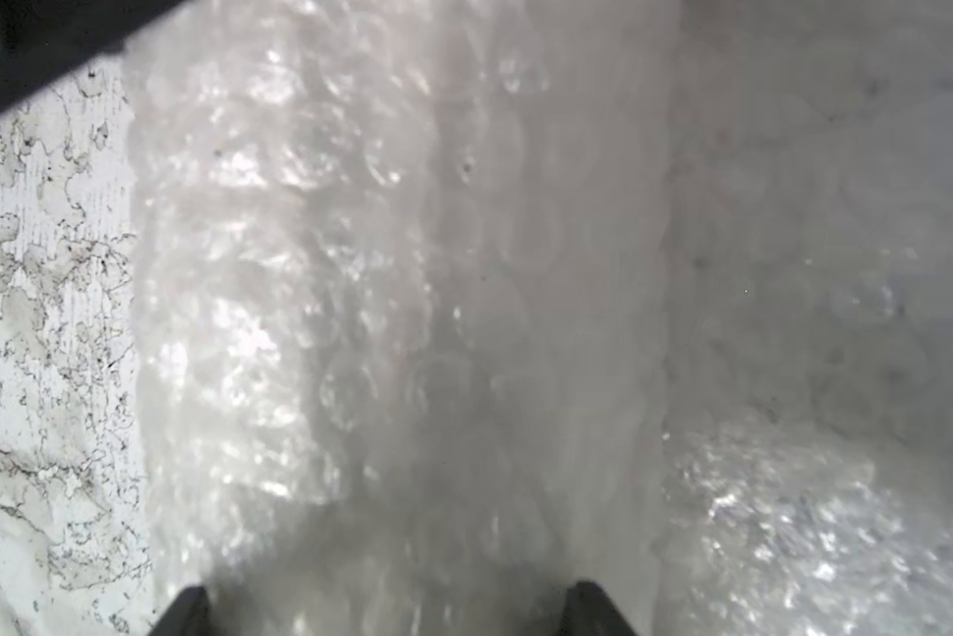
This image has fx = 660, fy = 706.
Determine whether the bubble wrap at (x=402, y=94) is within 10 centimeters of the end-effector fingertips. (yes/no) Yes.
